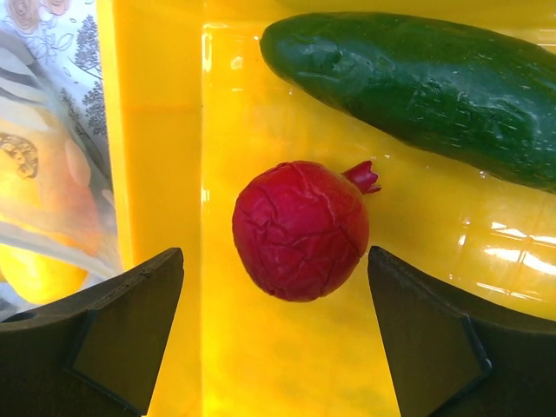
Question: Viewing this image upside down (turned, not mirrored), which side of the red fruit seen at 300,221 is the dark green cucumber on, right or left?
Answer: left

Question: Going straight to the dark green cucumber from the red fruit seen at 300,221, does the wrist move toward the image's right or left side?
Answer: right

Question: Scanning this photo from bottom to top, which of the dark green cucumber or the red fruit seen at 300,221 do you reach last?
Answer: the dark green cucumber

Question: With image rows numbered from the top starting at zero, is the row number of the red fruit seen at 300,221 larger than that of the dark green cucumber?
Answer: yes

